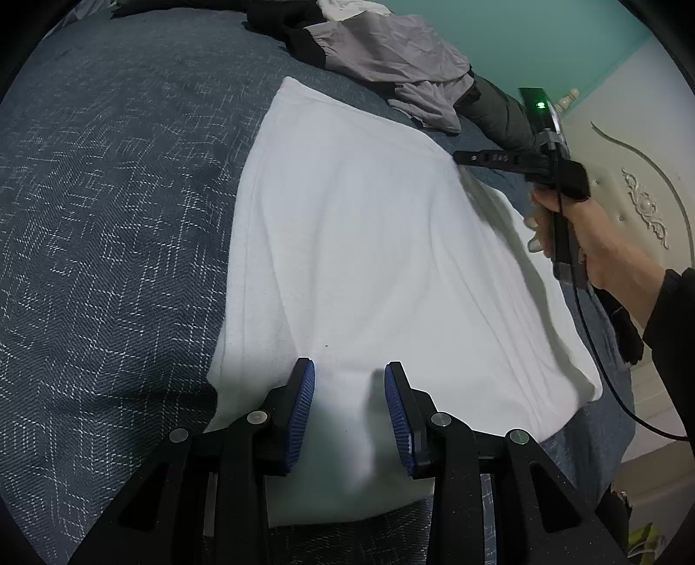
What distance separates the surface at <358, 144> from the camera?
Answer:
Approx. 0.203 meters
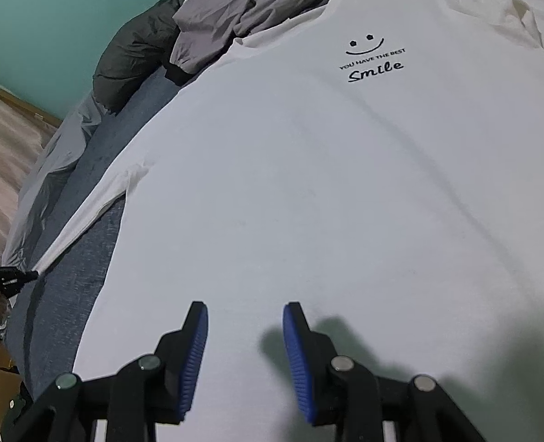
What distance separates the surface at <277, 423> from the camera?
Answer:
Approx. 0.116 meters
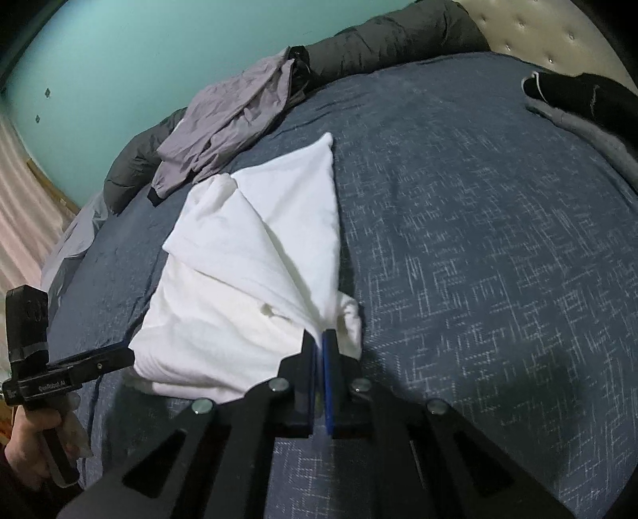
What distance separates the surface at <284, 246> from the camera?
Answer:
Approx. 0.217 meters
